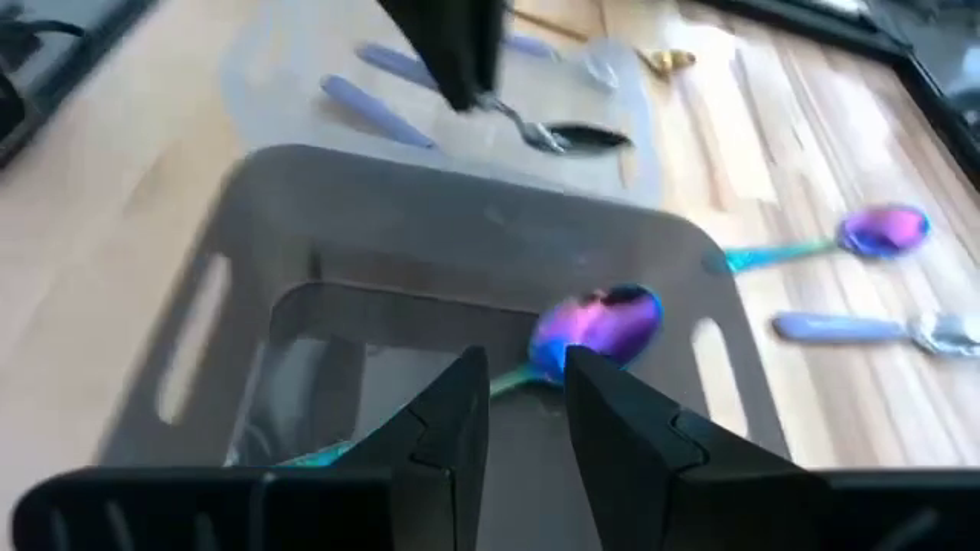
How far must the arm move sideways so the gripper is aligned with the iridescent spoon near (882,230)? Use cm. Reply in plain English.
The arm's lateral step to align the jaws with the iridescent spoon near (882,230) is 28.1 cm right.
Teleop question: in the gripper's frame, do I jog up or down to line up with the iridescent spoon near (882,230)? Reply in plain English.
For pointing at the iridescent spoon near (882,230), the required vertical shift in the gripper frame is down.
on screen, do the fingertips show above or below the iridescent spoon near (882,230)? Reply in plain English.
The fingertips appear below the iridescent spoon near (882,230) in the photo.
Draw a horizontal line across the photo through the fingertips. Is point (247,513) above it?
No.
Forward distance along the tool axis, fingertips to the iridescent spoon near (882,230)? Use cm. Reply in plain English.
Ignoring sideways offset, the iridescent spoon near (882,230) is ahead of the fingertips along the gripper's pointing direction by 25.7 cm.
